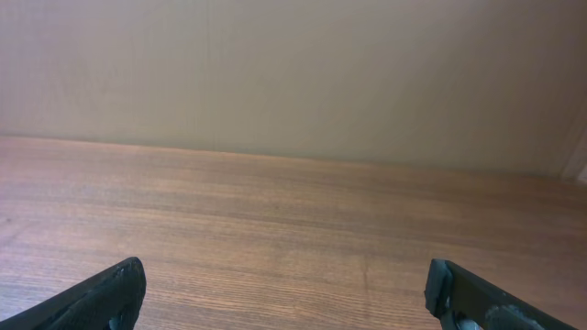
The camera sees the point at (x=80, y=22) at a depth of 56.9 centimetres.
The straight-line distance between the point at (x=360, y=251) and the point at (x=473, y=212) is 22.4 centimetres.
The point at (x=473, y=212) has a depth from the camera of 46.8 centimetres.
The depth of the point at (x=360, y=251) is 37.6 centimetres.
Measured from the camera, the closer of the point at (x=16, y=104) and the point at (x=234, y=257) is the point at (x=234, y=257).
